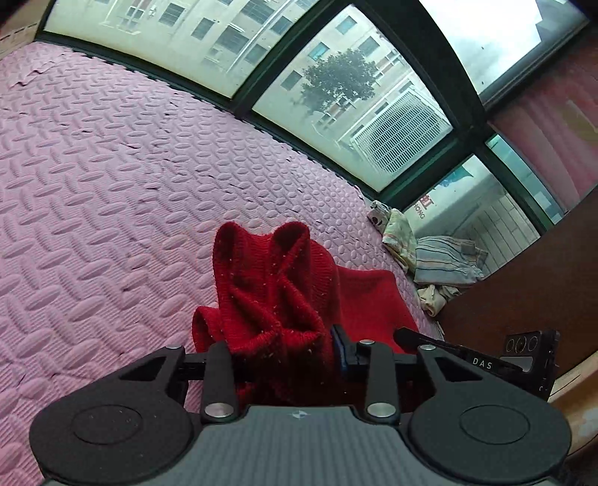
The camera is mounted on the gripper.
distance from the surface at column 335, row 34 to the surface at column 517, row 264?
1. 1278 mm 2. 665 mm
2
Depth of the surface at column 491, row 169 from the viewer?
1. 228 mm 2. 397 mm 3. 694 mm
3
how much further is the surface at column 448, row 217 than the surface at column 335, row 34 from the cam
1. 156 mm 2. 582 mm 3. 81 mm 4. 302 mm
2
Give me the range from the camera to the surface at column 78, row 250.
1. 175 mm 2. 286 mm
1
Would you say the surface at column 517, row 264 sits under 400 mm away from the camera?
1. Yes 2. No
2
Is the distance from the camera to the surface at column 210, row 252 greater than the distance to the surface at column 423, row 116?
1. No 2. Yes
1
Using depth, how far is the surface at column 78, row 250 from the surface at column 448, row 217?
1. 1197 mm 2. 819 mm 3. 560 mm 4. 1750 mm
1
